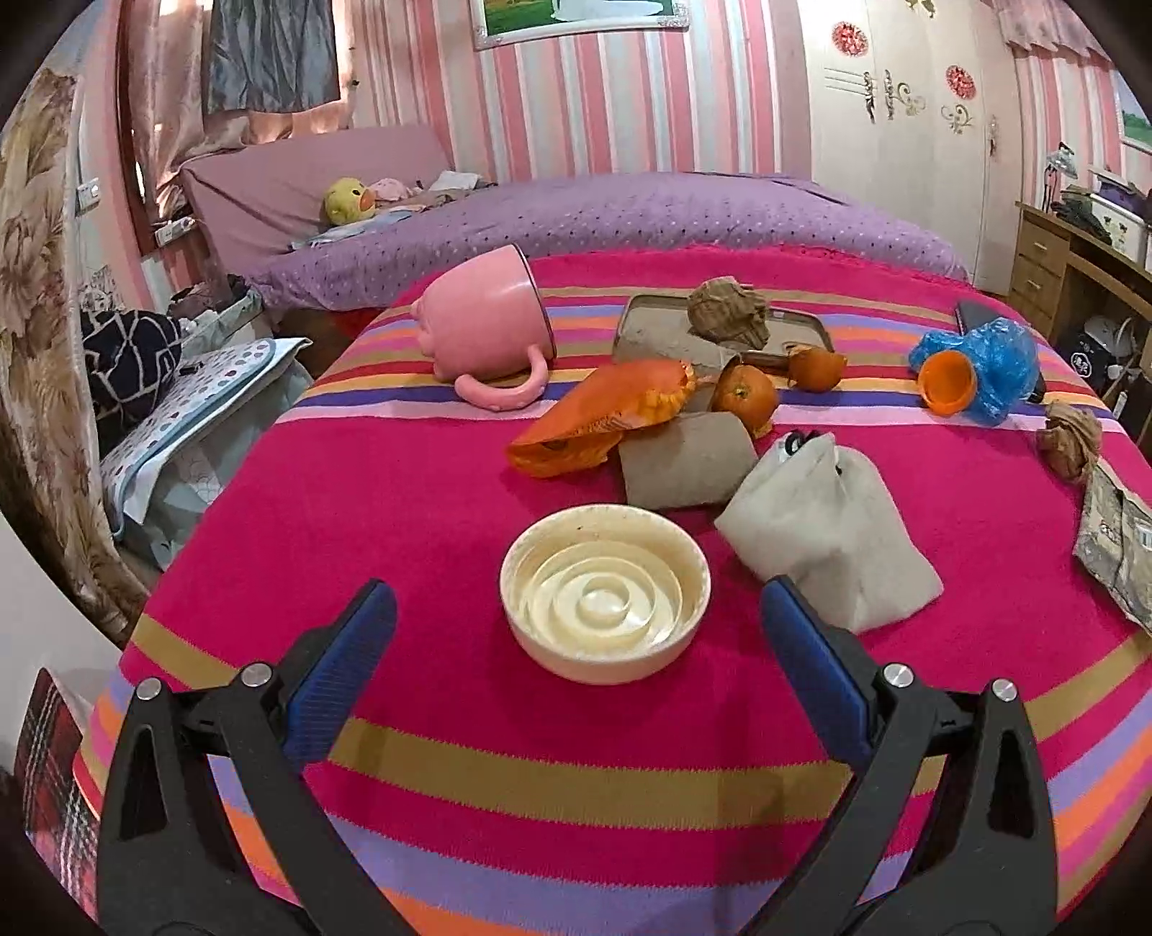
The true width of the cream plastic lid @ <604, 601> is 2.4 inches.
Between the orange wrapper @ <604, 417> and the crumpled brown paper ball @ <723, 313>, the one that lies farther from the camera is the crumpled brown paper ball.
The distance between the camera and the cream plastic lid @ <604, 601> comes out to 5.0 inches.
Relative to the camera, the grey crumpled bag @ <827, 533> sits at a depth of 4.7 inches.
